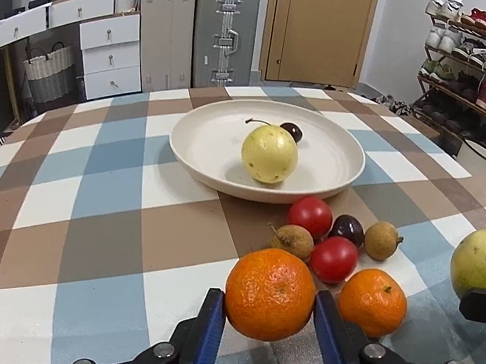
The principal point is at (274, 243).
Query: Assuming the axes x right, y up, z backward, what is the location of the small dark plum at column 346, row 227 in centimeters relative to the camera?
Result: [5.5, -0.3, -19.5]
